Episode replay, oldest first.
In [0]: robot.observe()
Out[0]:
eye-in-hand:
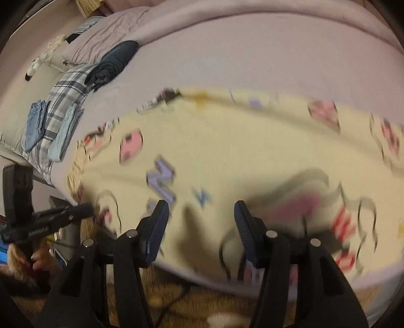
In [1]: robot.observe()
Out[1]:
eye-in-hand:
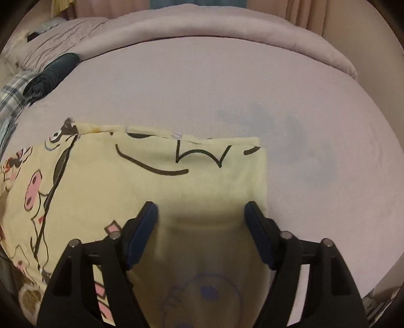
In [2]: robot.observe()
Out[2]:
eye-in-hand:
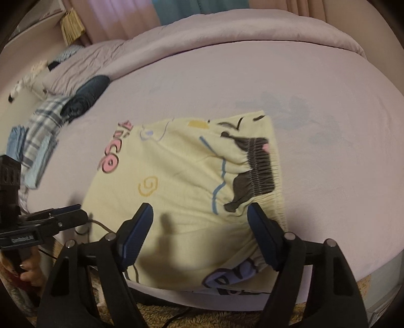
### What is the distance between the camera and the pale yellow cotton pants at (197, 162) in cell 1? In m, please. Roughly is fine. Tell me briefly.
Depth: 0.14 m.

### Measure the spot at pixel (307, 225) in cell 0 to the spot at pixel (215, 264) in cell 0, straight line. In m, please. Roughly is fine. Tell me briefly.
Estimated: 0.09 m.

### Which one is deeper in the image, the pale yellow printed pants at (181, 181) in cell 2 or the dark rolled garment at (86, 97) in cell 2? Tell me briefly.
It would be the dark rolled garment.

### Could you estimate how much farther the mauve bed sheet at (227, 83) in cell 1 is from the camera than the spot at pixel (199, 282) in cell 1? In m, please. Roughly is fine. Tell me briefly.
About 0.12 m further away.

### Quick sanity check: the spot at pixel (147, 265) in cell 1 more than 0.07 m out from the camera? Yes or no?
yes

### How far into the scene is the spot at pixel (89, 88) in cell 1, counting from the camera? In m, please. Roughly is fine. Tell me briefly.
Close to 0.23 m.

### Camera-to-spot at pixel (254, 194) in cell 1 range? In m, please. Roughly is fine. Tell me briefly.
I'd say 0.12 m.

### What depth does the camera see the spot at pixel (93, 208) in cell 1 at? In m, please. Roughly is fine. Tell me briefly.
Around 0.11 m.

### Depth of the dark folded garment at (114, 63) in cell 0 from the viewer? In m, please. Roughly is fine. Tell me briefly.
0.41 m from the camera.

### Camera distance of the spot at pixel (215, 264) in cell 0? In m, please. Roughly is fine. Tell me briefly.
Close to 0.12 m.

